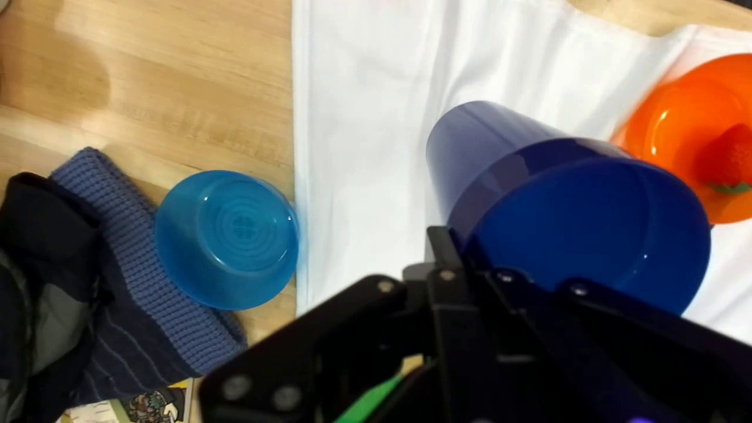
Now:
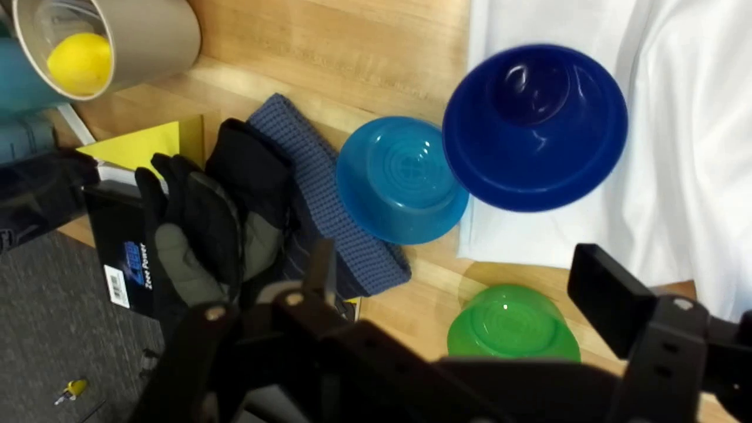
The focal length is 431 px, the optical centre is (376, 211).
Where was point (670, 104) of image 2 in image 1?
hidden
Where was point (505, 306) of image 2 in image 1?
hidden
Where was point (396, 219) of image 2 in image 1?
[229, 283]
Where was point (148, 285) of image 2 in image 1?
out of view
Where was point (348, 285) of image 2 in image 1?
[172, 365]
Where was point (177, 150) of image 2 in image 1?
out of view
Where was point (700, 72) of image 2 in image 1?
hidden
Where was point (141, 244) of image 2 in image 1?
out of view
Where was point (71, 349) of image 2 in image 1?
out of view
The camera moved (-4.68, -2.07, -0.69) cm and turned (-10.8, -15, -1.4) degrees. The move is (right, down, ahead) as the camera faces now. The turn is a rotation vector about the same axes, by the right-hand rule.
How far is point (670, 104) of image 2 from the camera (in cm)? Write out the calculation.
In image 1: hidden, so can't triangulate
Depth ≈ 31.1 cm
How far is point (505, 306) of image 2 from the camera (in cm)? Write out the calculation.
In image 1: hidden, so can't triangulate
Depth ≈ 43.7 cm
